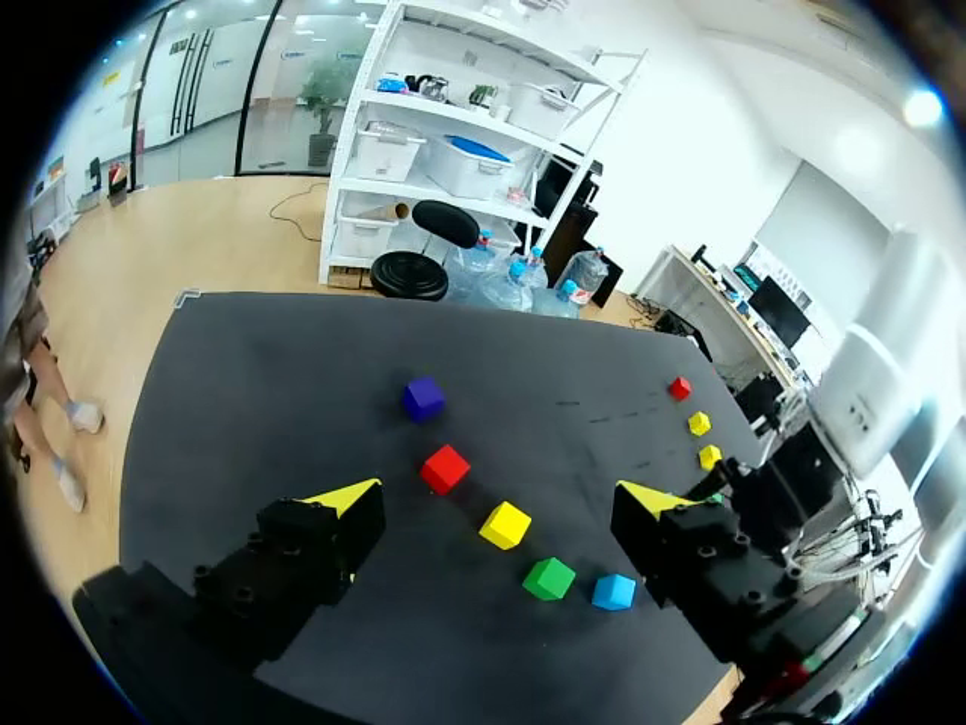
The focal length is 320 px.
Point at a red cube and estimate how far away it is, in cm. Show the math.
Location: (444, 468)
Opposite edges: (430, 456), (456, 482)
Apparent size = √((456 − 430)² + (482 − 456)²) = 37 px
Actual size ≈ 3.1 cm
Distance from the camera = focal length × actual size ÷ apparent size = 320 × 3.1 ÷ 37 = 26.8 cm
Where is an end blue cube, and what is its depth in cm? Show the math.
Location: (424, 401)
Opposite edges: (405, 407), (440, 390)
Apparent size = √((440 − 405)² + (407 − 390)²) = 39 px
Actual size ≈ 3.9 cm
Distance from the camera = focal length × actual size ÷ apparent size = 320 × 3.9 ÷ 39 = 32.0 cm
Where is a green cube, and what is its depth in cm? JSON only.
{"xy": [551, 577], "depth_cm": 22.6}
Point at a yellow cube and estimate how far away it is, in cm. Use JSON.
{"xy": [504, 529], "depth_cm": 24.4}
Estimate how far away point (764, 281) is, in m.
1.962
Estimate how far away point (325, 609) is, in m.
0.162
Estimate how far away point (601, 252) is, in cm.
205.6
